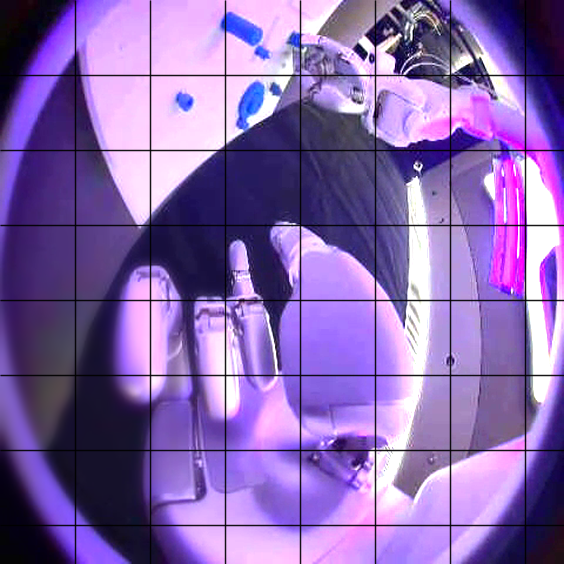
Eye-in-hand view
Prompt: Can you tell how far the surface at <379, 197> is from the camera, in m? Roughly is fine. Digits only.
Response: 1.4

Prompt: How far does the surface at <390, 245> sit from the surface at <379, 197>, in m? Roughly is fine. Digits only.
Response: 0.4

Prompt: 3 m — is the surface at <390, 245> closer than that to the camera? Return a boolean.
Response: True

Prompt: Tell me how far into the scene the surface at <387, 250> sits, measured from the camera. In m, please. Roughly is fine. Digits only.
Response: 1.4

